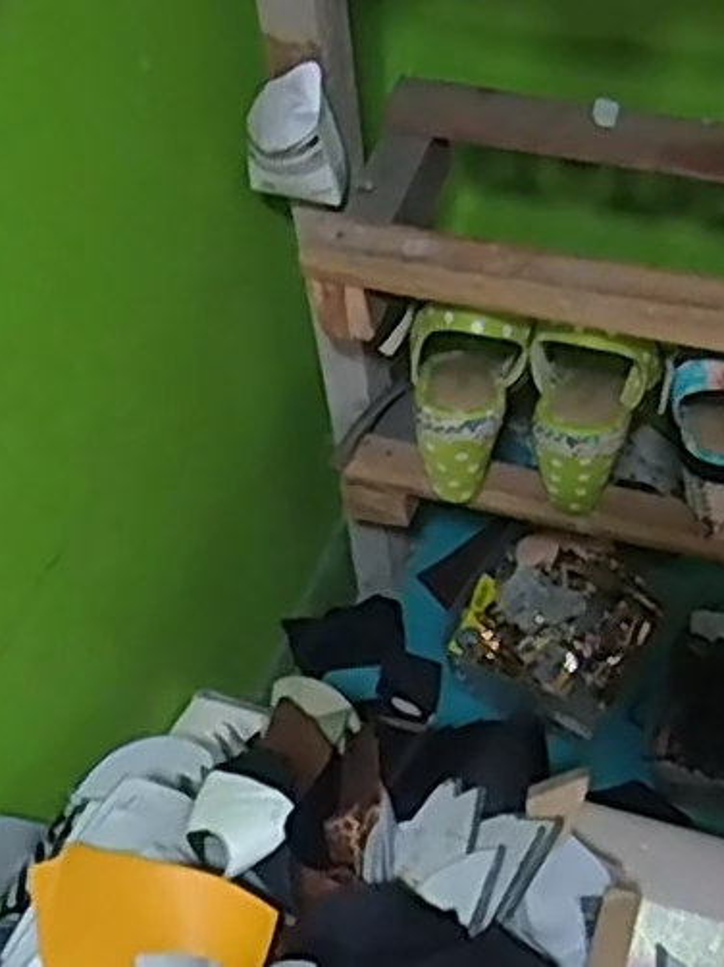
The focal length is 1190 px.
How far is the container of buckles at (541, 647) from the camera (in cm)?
102.8
